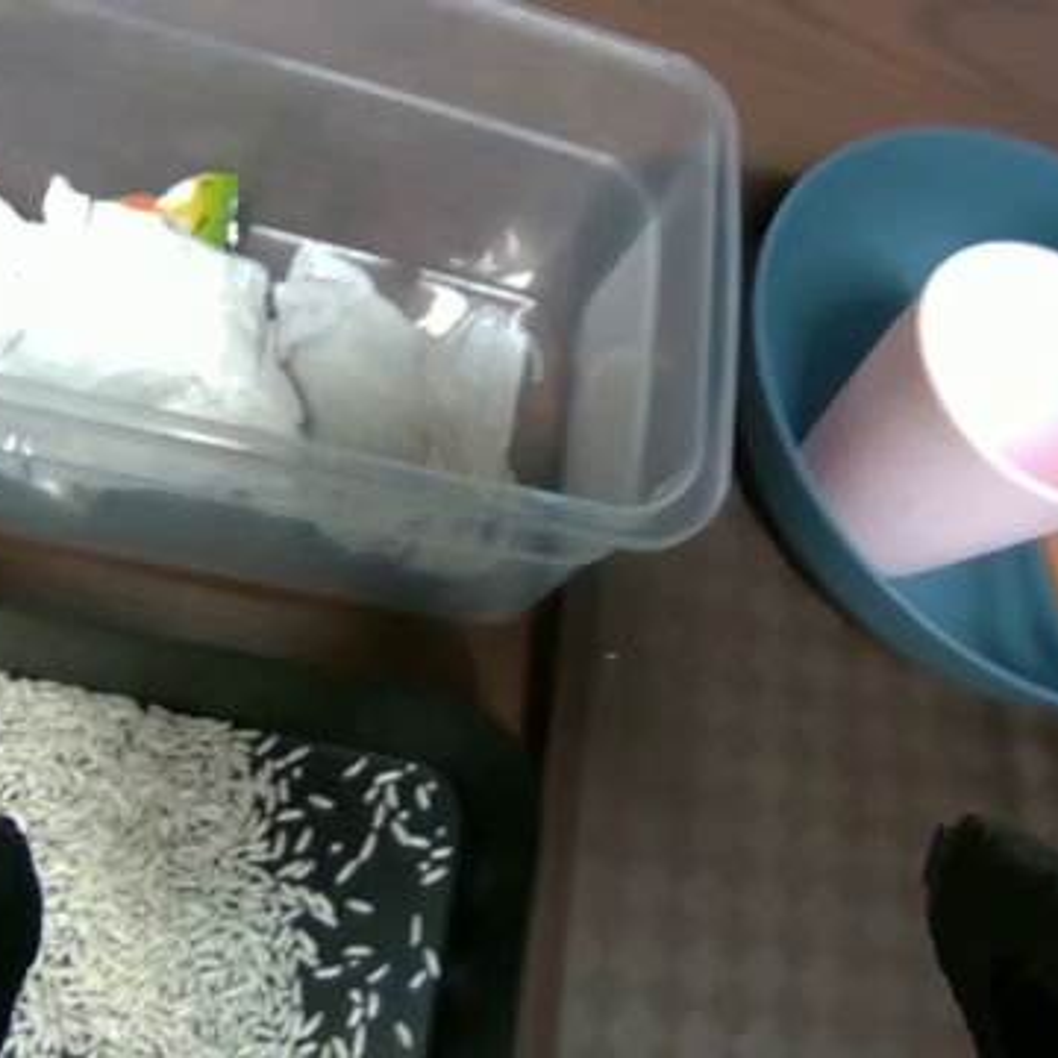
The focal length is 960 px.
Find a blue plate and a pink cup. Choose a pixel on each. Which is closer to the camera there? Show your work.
Blue plate: at (927, 192), depth: about 33.6 cm
Pink cup: at (1024, 436), depth: about 27.4 cm
Depths: 27.4 < 33.6
Closer to the camera: pink cup
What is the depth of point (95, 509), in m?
0.238
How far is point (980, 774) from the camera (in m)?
0.288
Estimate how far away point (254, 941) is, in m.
0.225
